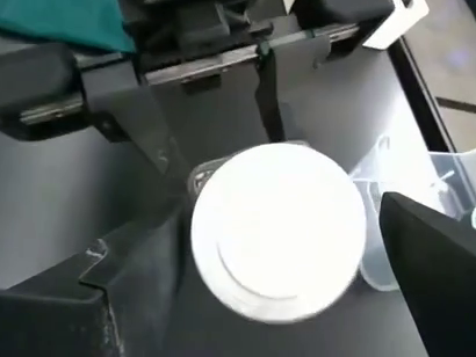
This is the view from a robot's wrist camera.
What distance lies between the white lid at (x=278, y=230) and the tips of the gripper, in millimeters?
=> I estimate 21 millimeters.
